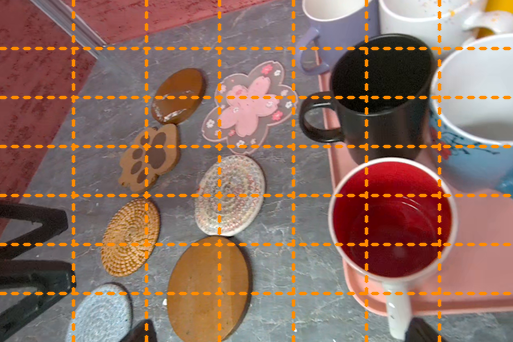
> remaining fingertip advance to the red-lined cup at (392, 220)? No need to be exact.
15 centimeters.
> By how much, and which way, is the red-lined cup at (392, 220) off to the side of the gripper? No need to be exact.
11 centimeters right.
